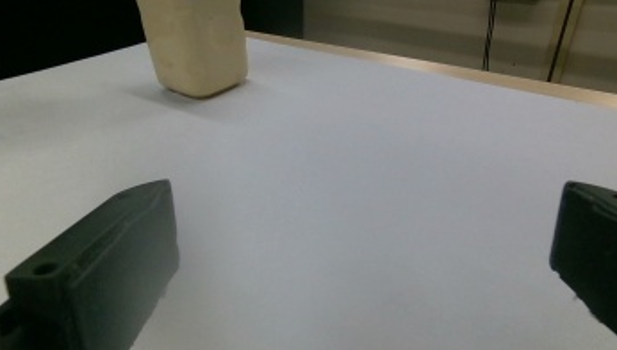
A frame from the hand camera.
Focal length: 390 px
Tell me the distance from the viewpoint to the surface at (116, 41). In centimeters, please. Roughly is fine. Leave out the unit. 88
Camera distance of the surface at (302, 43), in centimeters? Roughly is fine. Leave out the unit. 64
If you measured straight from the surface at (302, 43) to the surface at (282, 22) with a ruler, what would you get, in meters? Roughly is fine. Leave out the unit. 0.76
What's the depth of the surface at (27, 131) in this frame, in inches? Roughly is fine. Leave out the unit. 14
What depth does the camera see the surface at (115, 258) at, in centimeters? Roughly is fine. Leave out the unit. 7
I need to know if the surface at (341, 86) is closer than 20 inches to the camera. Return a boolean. true
